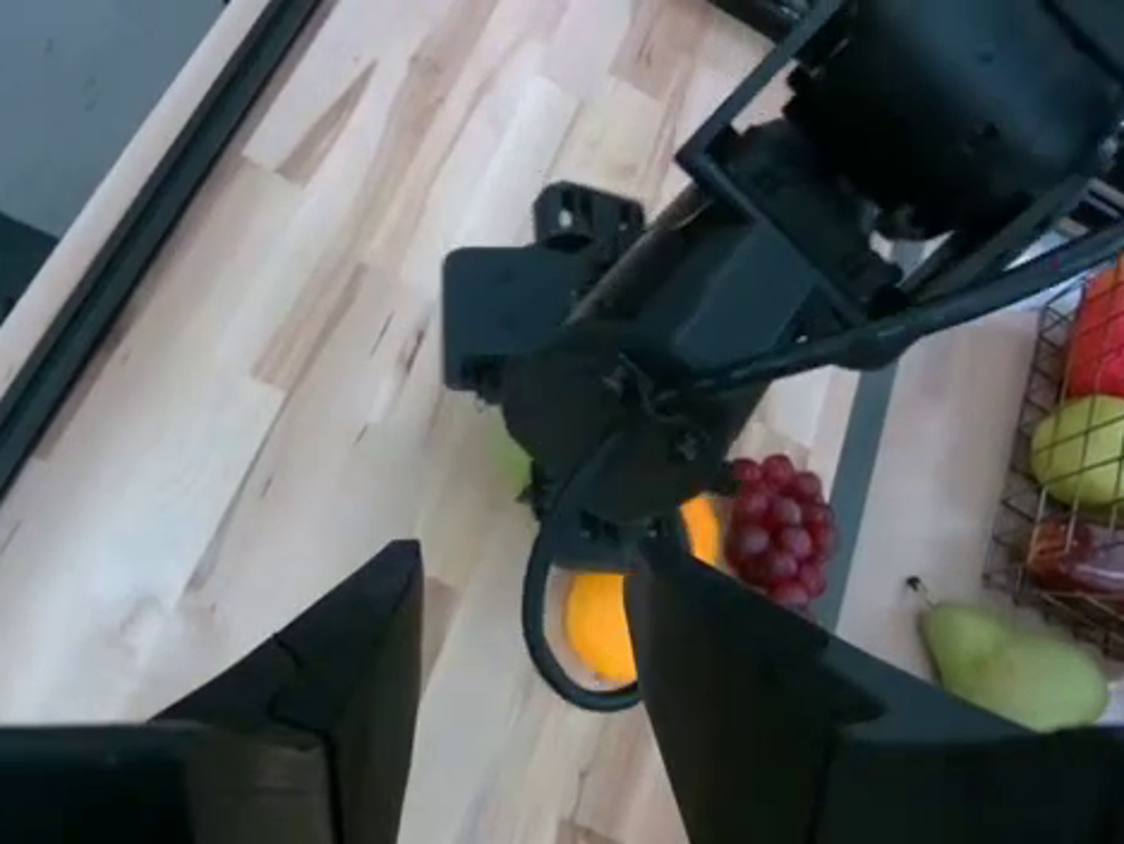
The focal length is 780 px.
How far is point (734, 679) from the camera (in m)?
0.073
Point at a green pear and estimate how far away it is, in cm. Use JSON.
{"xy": [1017, 672], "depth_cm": 42.1}
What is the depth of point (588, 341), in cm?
20.2
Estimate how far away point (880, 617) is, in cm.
47.6
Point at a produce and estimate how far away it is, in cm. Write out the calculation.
Position in the image: (1098, 447)
Edge pixels: (1092, 503), (1101, 396)
Size in the image = √((1101 - 1092)² + (503 - 396)²) = 107 px
True size ≈ 6.9 cm
Distance from the camera = focal length · true size / size in the image = 780 · 6.9 / 107 = 50.3 cm
